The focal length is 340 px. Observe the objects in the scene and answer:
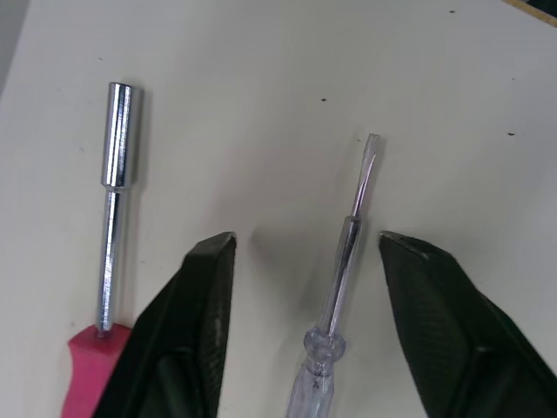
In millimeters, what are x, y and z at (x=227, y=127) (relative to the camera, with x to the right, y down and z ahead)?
(-17, -28, 114)

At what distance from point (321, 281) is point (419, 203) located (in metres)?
0.041

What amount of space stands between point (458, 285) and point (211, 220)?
0.080 metres

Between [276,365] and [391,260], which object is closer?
[391,260]

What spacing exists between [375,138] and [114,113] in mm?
82

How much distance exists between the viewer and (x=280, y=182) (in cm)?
11.5

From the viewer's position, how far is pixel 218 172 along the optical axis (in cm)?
11.7

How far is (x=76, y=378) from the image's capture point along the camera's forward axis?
0.122m

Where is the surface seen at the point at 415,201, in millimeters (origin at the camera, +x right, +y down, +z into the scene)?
(43, -3, 108)

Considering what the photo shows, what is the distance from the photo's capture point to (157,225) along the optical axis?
0.123 m

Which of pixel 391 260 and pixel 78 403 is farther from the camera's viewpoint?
pixel 78 403

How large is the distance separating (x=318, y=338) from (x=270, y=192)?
0.051m

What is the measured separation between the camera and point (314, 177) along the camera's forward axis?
11.2cm

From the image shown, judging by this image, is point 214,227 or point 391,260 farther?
point 214,227

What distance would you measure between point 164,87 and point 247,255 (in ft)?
0.209

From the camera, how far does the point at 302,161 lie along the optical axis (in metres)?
0.112

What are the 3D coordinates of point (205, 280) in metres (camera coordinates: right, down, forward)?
(-0.015, 0.014, 0.070)

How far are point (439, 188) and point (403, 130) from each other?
2.1 cm

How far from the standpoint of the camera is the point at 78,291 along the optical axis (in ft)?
0.420

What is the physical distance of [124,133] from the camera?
0.356ft

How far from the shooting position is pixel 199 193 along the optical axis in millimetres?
119
